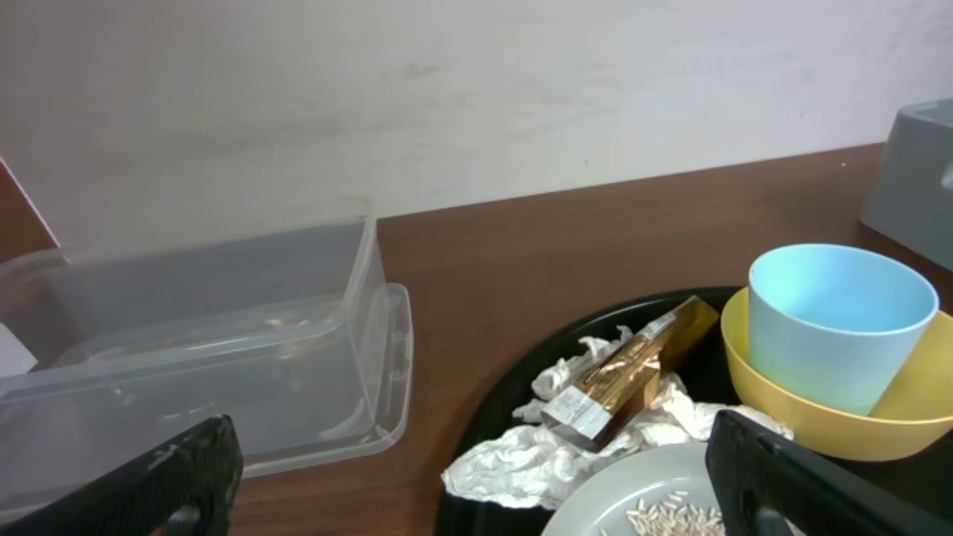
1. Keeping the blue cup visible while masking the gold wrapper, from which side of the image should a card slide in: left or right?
left
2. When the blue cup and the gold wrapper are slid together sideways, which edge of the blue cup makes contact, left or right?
left
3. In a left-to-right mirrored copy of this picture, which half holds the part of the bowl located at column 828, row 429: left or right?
left
